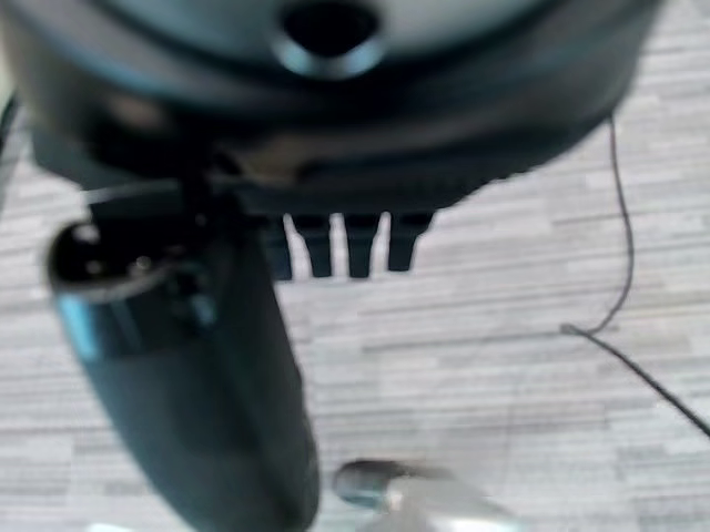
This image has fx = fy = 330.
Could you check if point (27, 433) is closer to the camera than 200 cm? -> Yes.
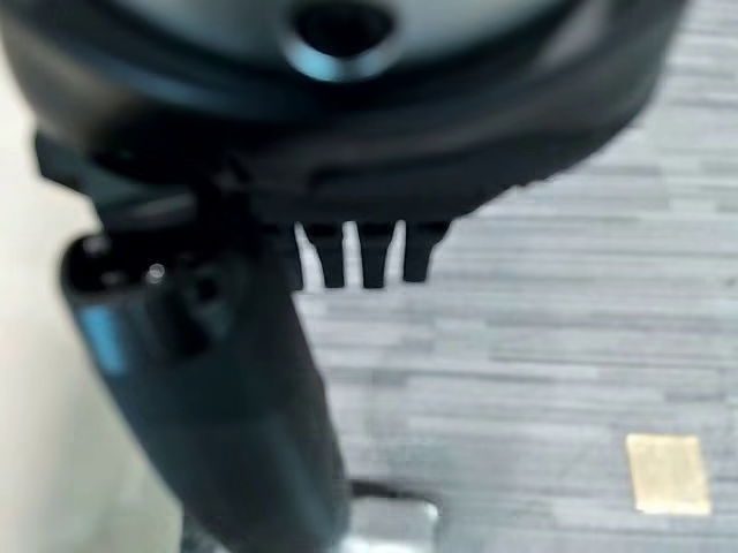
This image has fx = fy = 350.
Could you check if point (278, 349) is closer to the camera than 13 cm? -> Yes.
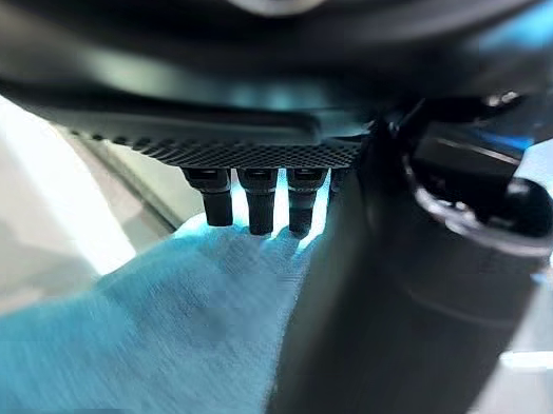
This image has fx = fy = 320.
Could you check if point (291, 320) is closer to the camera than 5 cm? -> No.
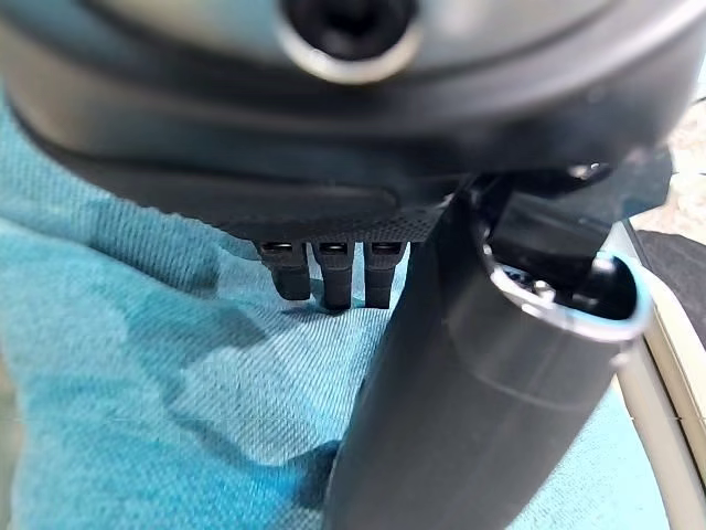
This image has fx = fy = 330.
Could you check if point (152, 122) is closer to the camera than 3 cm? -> No.
